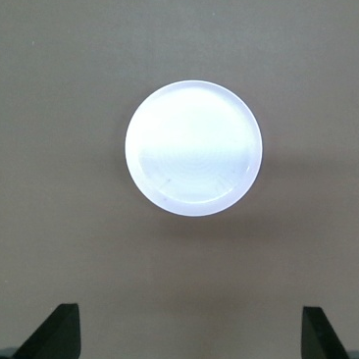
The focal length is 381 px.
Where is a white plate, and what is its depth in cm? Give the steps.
Position in the image: (193, 147)
Endpoints: (125, 148), (262, 148)
Apparent span = 262 - 125 = 137 px
True span ~ 18.3 cm
Depth = focal length * true span / apparent span = 381 * 18.3 / 137 = 50.9 cm
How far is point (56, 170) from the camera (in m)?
0.528
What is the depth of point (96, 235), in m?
0.548
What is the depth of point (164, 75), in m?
0.505
